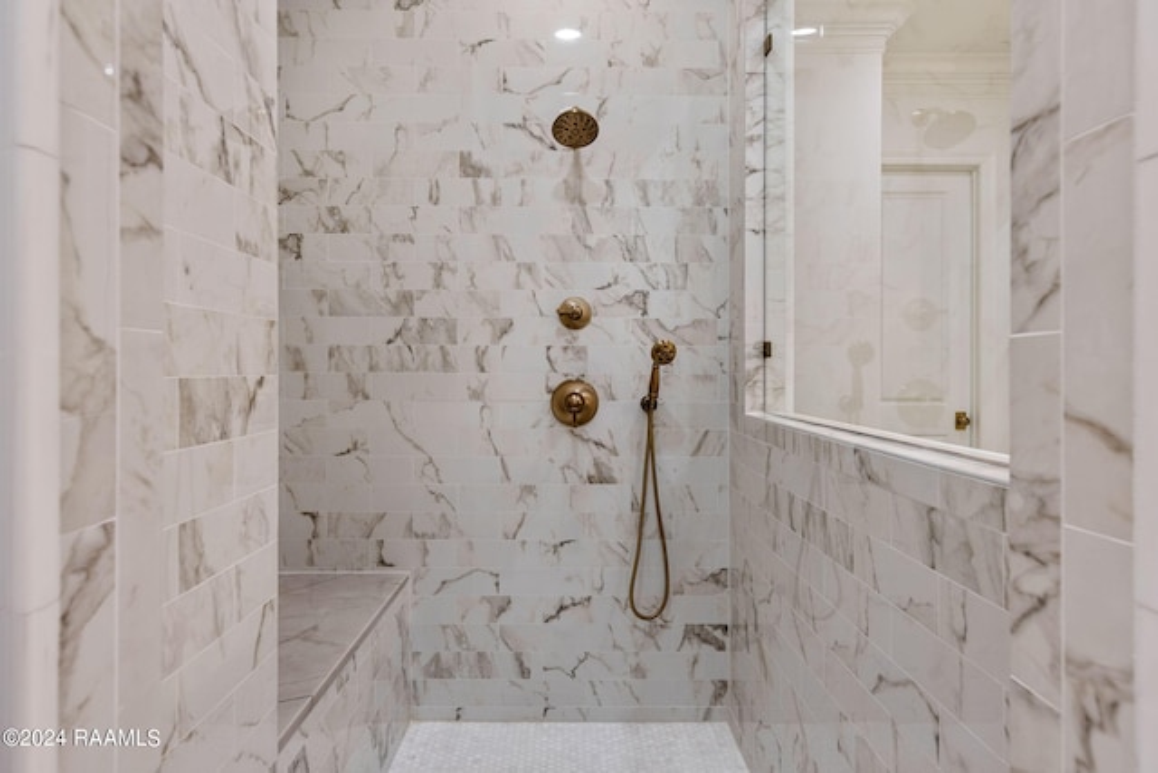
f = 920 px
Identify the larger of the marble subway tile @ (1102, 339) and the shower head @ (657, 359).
The marble subway tile.
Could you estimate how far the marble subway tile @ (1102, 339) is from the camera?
1.19 m, roughly.
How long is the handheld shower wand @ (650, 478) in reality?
I'd guess 0.99 m.
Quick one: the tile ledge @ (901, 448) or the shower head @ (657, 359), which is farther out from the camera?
The shower head lies farther out.
